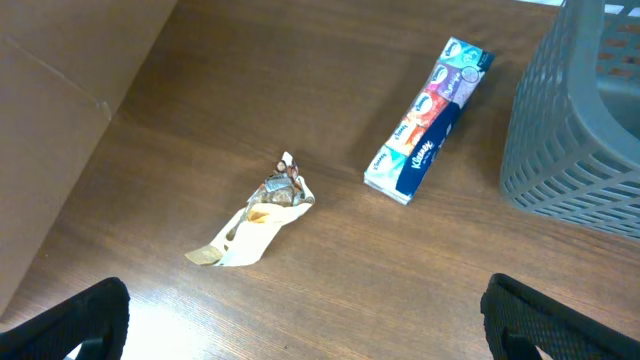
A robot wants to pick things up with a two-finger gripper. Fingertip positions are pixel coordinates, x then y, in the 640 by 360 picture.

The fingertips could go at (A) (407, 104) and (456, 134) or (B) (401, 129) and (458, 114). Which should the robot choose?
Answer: A

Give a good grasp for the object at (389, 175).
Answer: [[404, 109], [457, 135]]

